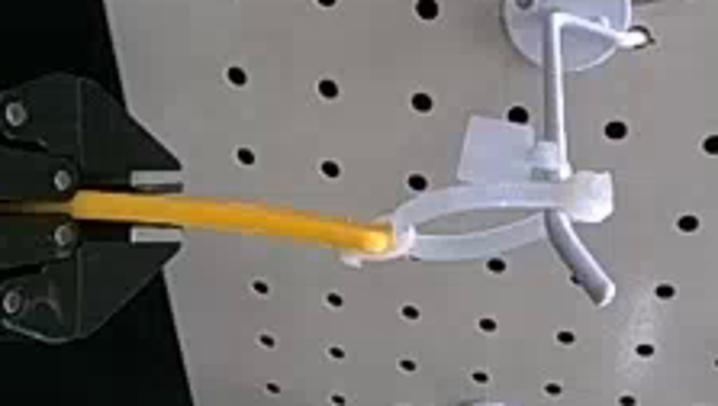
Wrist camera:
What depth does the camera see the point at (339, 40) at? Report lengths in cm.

21 cm

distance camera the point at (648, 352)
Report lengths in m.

0.24 m

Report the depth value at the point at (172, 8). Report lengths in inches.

8 in

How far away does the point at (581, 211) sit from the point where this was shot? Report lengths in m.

0.11 m

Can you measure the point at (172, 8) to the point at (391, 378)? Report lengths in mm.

161 mm

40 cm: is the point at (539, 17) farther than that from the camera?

No

